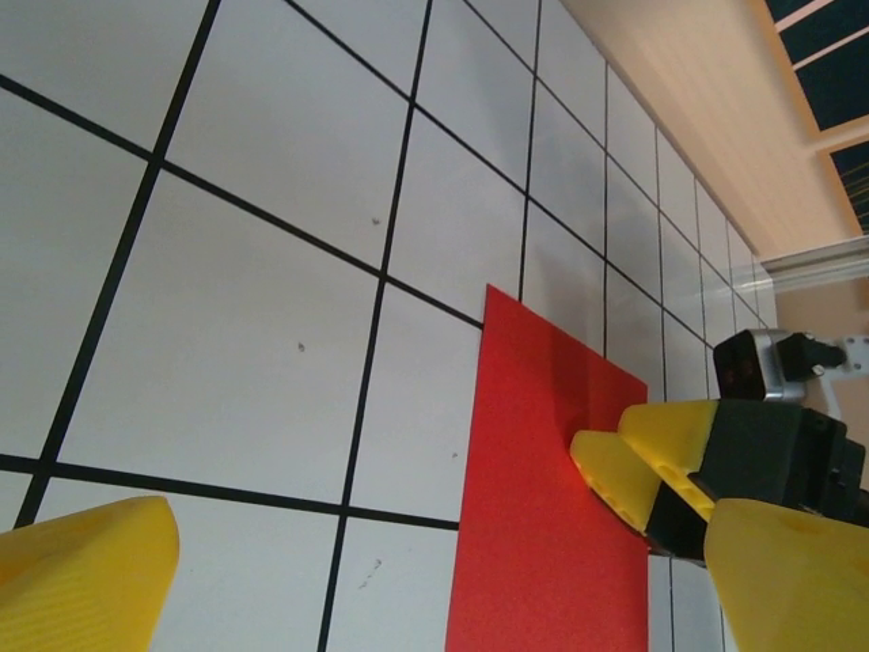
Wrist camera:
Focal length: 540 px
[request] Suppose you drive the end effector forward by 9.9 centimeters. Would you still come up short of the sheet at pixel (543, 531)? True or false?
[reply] true
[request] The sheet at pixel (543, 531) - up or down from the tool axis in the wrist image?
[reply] down
